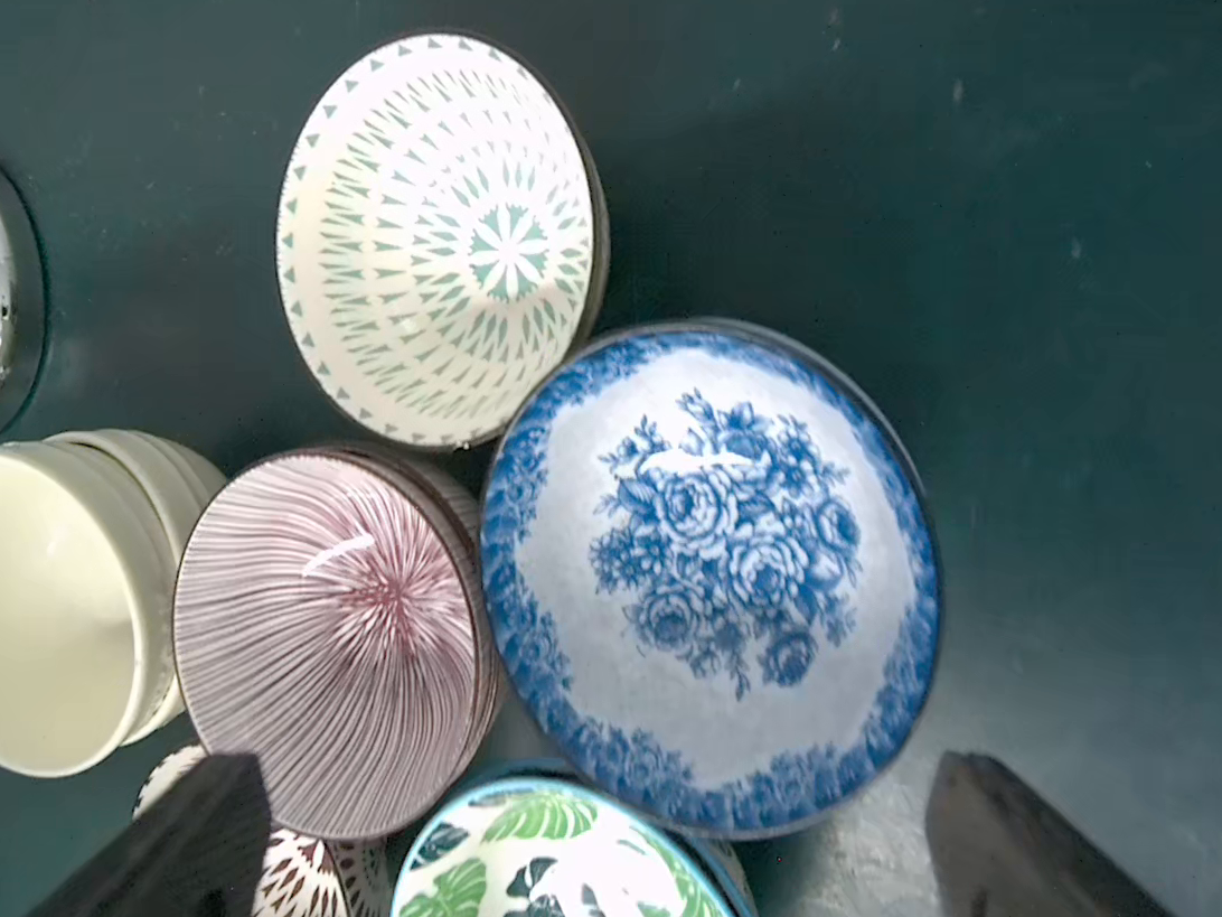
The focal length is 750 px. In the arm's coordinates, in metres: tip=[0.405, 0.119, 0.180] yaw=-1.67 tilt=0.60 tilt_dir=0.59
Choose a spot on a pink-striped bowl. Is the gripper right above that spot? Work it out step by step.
Pink-striped bowl: pixel (337, 662)
Going straight down, the gripper lands at: (773, 565)
Error right in the picture ≈ -0.155 m
Error up in the picture ≈ -0.049 m
Picture right, in the arm's axes = (cos(yaw), sin(yaw)) = (cos(-1.67), sin(-1.67)) = (-0.099, -0.995)
Picture up, in the arm's axes = (-sin(yaw), cos(yaw)) = (0.995, -0.099)
Move = error right * picture right + error up * picture up = -0.155 * (-0.099, -0.995) + (-0.049) * (0.995, -0.099) = (-0.033, 0.159) m
New position = tip + move = (0.405, 0.119) + (-0.033, 0.159) = (0.372, 0.278) m
Length of the move = sqrt((-0.033)^2 + 0.159^2) = 0.162 m
Lined up (within 0.02 m)? 0.162 >= 0.02, so no
